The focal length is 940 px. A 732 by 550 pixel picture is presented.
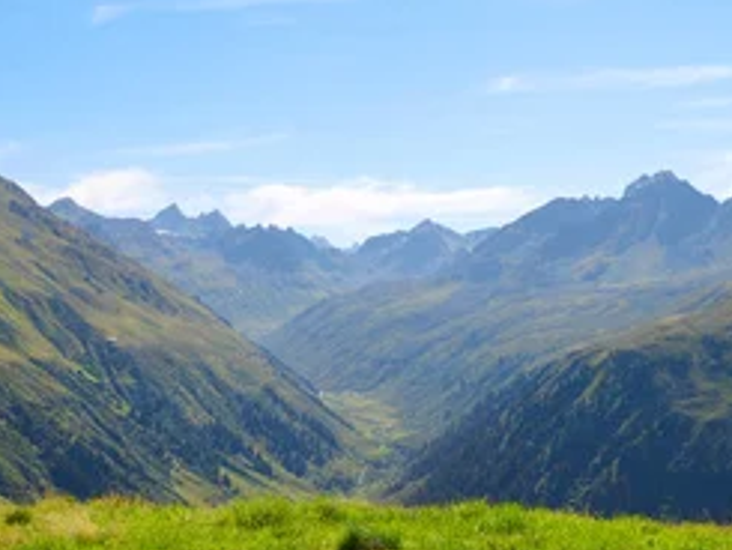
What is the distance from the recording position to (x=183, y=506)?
22.4 meters

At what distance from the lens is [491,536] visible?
17.2 meters

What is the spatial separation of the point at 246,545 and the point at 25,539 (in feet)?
12.7

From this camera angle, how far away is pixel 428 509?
2050cm

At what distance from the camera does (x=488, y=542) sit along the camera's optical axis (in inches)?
658

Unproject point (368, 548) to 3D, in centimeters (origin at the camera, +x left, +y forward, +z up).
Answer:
(-14, 1697, -493)

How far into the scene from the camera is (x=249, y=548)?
17209mm

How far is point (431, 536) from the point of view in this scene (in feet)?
56.6

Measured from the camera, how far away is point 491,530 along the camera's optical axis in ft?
58.3

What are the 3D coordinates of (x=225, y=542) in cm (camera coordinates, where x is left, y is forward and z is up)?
(244, 1778, -493)

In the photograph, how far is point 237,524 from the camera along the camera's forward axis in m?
19.3

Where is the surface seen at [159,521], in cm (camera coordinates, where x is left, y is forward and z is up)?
(399, 1980, -502)

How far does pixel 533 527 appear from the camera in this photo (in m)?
17.8
